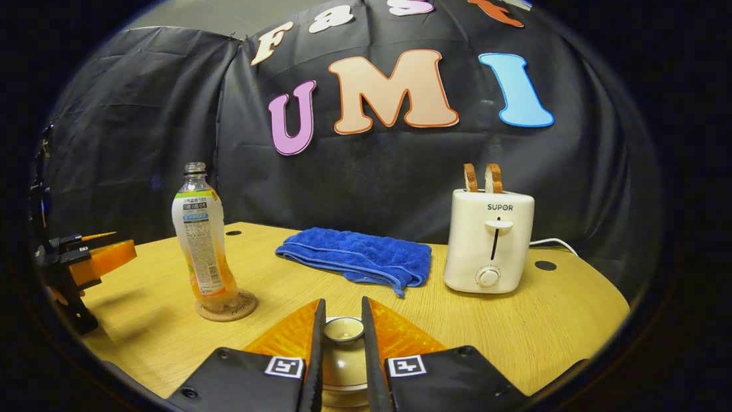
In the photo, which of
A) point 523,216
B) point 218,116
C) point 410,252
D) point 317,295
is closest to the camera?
point 523,216

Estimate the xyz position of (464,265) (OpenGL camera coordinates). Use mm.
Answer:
(164, -109, -308)

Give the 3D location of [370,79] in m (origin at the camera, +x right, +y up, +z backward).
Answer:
(0.030, 0.499, -0.621)

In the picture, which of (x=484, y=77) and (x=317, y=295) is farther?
(x=484, y=77)

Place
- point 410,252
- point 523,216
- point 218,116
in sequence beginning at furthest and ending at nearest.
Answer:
point 218,116
point 410,252
point 523,216

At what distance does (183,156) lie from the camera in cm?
67.6

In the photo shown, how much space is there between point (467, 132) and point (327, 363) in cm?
69.8

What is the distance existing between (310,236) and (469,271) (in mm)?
376

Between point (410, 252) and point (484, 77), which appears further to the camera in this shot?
point (484, 77)

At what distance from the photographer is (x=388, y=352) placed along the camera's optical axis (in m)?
0.073

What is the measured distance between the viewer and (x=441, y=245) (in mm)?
608

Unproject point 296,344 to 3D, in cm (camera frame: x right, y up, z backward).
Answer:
(-3.1, -7.5, -7.7)

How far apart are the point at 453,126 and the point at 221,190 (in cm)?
105.2

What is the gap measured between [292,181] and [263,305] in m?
0.645

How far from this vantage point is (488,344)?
0.172 meters

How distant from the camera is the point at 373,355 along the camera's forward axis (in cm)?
7.0

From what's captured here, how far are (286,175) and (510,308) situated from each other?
2.866ft

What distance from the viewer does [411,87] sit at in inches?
23.30

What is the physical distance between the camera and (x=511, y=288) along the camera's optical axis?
0.270 metres

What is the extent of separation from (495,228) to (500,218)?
2.0 cm

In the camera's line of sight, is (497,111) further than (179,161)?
No

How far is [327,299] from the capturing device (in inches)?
11.78

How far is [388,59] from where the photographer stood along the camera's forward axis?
588 mm
